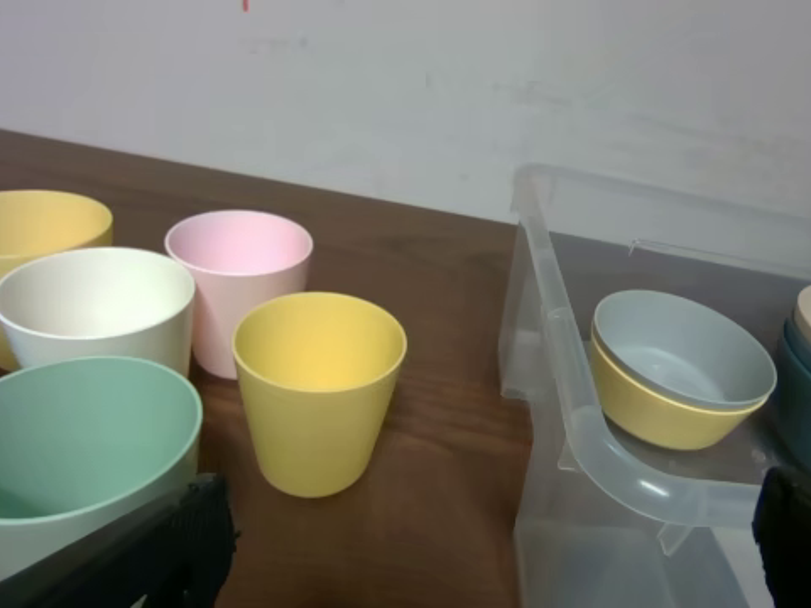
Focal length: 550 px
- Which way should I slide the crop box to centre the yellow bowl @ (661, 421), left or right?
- right
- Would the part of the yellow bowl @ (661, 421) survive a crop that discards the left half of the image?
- yes
